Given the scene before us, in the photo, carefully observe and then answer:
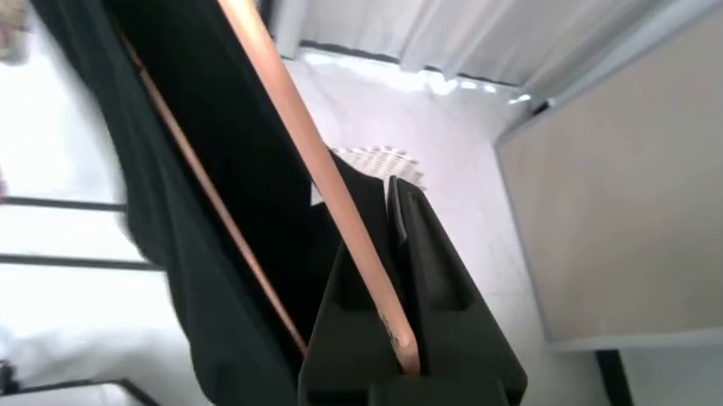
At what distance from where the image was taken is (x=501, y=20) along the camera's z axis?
4.611ft

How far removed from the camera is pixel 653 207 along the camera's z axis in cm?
107.0

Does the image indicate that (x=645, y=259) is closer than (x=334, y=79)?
Yes

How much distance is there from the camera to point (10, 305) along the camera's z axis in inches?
34.85

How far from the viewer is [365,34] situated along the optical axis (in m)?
1.441

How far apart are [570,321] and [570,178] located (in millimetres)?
475

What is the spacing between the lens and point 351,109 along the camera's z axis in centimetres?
144.9

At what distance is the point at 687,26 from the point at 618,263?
0.666 meters

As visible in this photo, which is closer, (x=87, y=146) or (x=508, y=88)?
(x=87, y=146)

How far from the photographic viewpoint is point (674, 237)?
3.349 ft

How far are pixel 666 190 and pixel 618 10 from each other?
71.1cm

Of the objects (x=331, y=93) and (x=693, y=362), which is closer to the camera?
(x=693, y=362)

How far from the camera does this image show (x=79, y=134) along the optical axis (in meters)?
1.077

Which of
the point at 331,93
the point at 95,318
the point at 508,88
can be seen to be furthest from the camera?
the point at 508,88

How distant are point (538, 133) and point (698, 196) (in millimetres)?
552

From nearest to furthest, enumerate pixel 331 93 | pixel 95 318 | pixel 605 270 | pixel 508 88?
pixel 95 318
pixel 605 270
pixel 331 93
pixel 508 88

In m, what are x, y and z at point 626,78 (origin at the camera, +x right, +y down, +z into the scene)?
(0.796, -0.375, 1.158)

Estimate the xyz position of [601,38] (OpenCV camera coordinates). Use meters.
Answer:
(0.886, -0.607, 1.421)

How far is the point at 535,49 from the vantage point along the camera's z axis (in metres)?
1.582

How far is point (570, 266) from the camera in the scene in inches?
50.44

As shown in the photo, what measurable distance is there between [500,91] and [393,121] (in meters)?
0.577

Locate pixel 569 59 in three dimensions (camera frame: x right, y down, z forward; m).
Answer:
(0.827, -0.574, 1.536)

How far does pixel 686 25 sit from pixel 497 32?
59.2 cm
